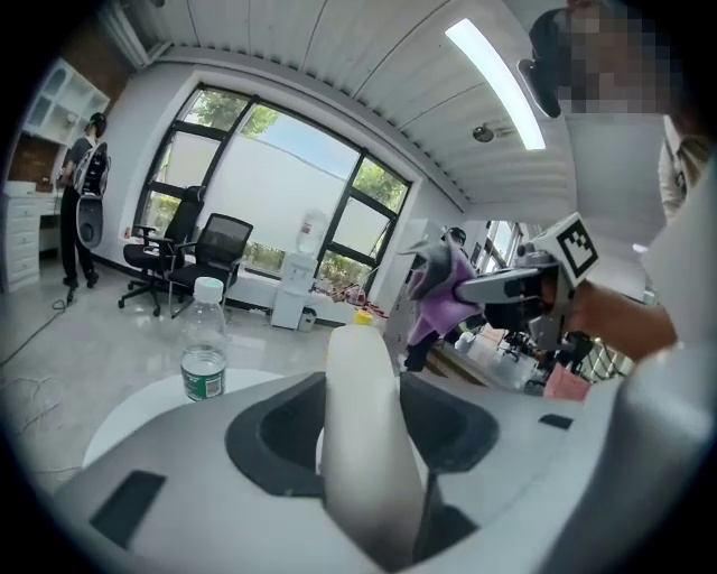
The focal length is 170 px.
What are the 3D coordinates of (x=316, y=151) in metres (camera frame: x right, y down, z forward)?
(-0.612, -1.891, 1.915)

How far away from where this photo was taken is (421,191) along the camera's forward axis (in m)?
2.358

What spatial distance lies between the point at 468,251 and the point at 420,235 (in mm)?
1891

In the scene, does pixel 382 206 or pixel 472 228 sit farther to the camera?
pixel 472 228

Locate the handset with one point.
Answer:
(362, 438)

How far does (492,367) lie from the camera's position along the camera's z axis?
7.274 ft

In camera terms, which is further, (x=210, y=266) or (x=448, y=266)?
(x=210, y=266)

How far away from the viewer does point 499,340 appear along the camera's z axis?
3909 mm

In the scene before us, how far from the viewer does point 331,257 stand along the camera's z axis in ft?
7.881

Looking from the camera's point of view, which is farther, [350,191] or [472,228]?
[472,228]

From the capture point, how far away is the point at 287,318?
5.884ft

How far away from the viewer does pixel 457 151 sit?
1733 mm

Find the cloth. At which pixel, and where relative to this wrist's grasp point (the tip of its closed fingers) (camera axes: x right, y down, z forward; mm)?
[438, 290], offset (89, -50, 88)

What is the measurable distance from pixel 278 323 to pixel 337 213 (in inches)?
64.41

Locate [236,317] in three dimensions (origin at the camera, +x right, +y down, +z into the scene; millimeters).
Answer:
(-1353, 322, 1587)

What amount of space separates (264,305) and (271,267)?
591mm

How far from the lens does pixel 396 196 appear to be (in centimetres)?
254.5

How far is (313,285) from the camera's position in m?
2.249

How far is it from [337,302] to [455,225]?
8.442 ft
